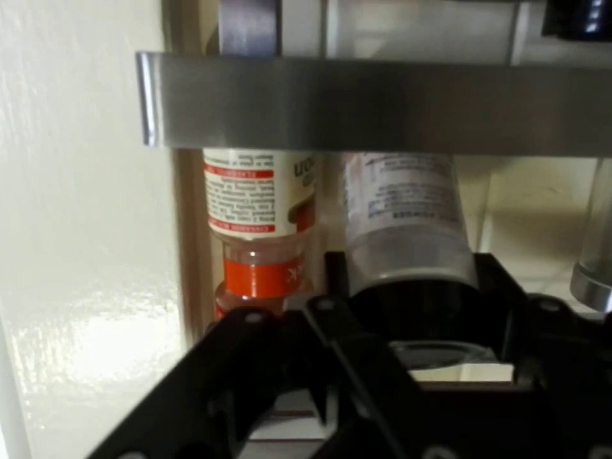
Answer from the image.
> Would you say the metal shelf at pixel (387, 106) or the red-capped bottle at pixel (257, 198) is farther from the camera?
red-capped bottle
> Work out how far the surface at (558, 101) is from the camera's viewpoint. (Unit: m)
0.127
> What is the Euclidean distance between the surface at (178, 323) and the red-capped bottle at pixel (257, 198) in m?
0.084
> Tell me how far into the scene the surface at (515, 48) sits, measured from the camera. (Unit: m)
0.202
